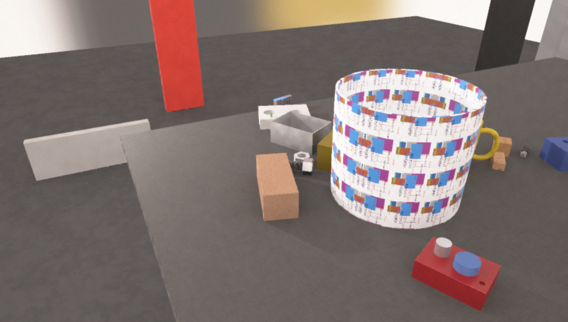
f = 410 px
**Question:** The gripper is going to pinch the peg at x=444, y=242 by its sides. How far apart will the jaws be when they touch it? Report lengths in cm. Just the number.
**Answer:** 2.2

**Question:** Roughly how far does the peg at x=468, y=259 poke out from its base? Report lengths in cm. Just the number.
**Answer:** 1.4

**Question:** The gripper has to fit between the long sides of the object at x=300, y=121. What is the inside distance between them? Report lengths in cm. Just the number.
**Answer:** 7.8

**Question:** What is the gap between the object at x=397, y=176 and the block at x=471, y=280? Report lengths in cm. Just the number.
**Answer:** 5.9

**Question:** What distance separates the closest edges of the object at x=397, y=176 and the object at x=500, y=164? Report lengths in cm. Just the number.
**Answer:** 12.1

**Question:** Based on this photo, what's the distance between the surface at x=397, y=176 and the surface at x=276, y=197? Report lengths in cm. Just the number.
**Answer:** 20.2

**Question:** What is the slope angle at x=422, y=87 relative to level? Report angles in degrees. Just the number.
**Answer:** 90

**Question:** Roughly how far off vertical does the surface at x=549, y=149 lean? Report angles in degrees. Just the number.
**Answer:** 0

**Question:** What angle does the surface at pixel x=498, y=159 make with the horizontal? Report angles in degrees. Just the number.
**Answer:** 1

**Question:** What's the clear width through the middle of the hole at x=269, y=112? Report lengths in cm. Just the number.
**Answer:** 3.5

